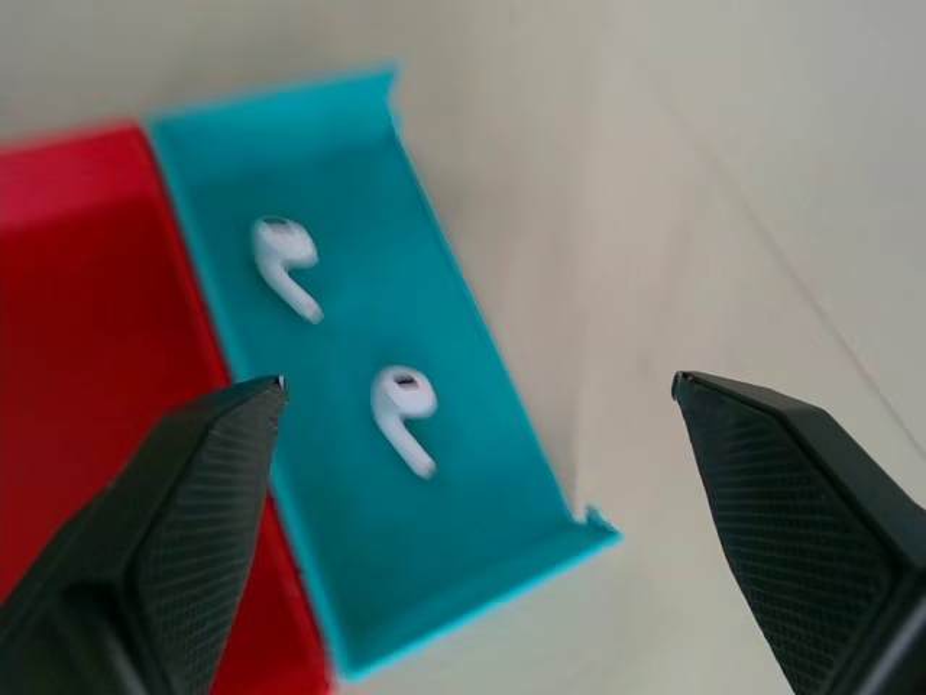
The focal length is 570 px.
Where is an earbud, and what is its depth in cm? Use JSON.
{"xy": [402, 391], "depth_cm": 20.4}
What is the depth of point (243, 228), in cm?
22.8
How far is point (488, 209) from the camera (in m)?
0.254
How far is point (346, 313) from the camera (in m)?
0.228
